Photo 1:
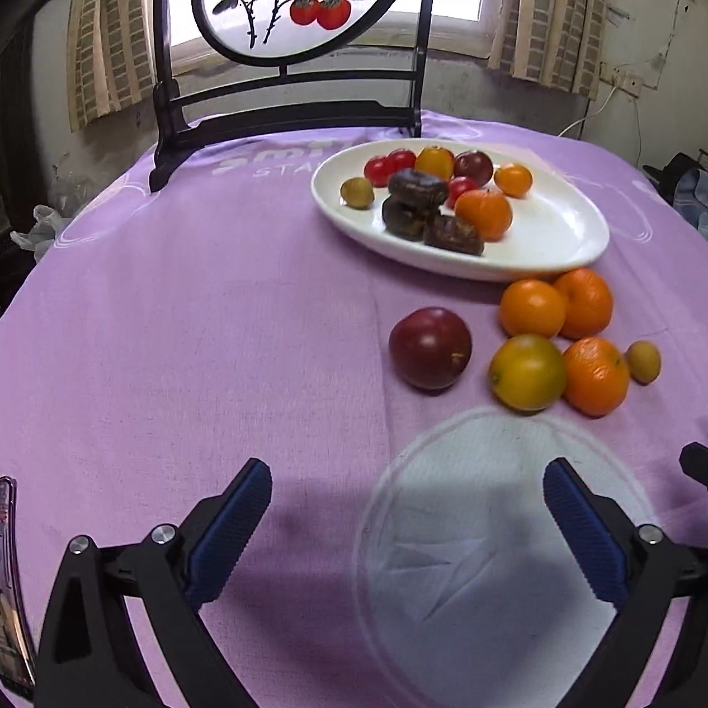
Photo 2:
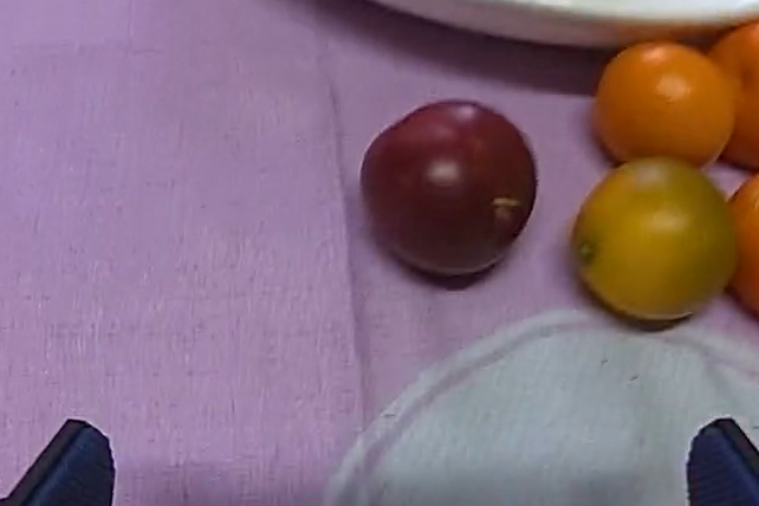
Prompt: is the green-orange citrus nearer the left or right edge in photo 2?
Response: Right

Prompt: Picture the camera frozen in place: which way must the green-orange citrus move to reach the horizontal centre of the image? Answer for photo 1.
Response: Left

